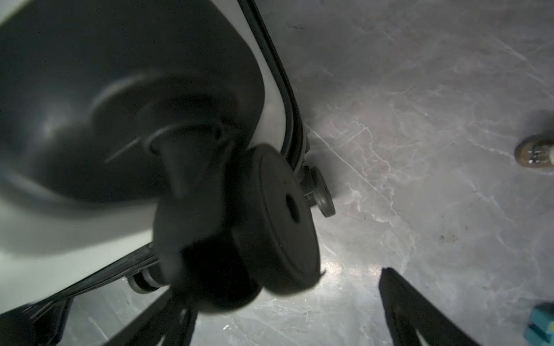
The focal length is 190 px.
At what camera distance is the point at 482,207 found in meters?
0.220

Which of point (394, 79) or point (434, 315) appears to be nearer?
point (434, 315)

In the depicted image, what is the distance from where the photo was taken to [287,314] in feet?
0.912

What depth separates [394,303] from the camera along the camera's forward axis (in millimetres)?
82

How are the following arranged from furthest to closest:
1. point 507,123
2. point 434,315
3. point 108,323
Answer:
point 108,323 → point 507,123 → point 434,315

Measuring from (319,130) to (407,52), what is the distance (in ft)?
0.429

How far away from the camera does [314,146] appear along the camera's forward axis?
0.844 ft

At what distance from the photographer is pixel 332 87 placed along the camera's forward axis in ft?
0.815

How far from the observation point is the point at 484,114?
8.43 inches

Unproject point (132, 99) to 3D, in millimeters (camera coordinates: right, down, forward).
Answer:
(-46, -19, 57)

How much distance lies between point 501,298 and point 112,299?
1.907ft

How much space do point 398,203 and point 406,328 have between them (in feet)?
0.605

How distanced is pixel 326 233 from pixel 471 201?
0.553ft

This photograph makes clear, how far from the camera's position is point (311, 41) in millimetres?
252

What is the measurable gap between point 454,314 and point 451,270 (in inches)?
2.01

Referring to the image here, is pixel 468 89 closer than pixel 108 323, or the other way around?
pixel 468 89

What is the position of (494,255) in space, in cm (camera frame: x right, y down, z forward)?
(23.5, 9.5, 22.0)

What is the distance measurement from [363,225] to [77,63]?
267mm

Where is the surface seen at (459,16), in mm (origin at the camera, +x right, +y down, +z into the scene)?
(190, -158, 215)

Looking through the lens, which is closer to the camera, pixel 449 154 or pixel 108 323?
pixel 449 154

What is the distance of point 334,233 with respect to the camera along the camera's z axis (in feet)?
0.847

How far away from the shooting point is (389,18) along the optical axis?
230 millimetres

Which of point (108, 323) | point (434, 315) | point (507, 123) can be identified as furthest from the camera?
point (108, 323)
